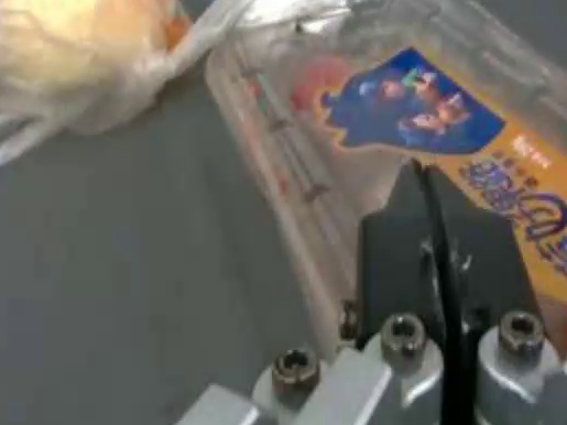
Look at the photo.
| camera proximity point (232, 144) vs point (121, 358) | point (121, 358) |
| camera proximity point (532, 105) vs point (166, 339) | point (166, 339) |
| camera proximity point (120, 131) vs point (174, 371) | point (174, 371) |
